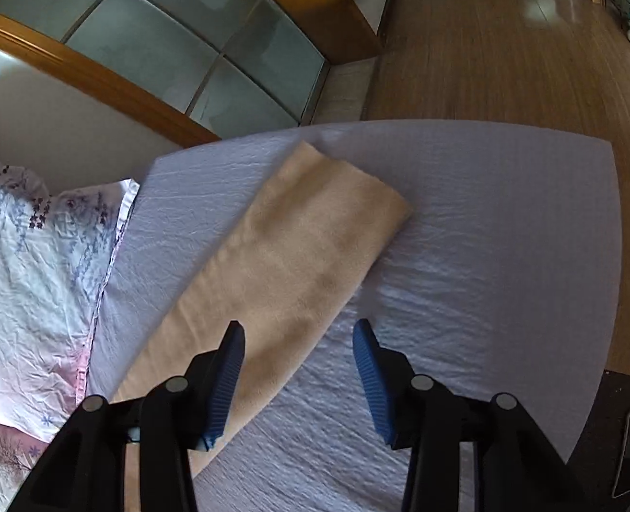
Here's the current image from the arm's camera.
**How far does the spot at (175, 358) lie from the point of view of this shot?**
Measured from the camera, the spot at (175, 358) is 9.4 inches away.

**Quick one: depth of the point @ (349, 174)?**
Measured from the camera, the point @ (349, 174) is 7.4 inches away.

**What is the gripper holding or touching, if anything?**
It isn't holding anything

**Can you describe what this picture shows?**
An open black two-fingered gripper is above a bed with a grey sheet, where a long tan cloth lies near a floral pillow, with a wooden floor beyond.

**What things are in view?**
Tan cloth, grey sheet, bed, floral pillow, gripper fingers, wooden floor, glass panels

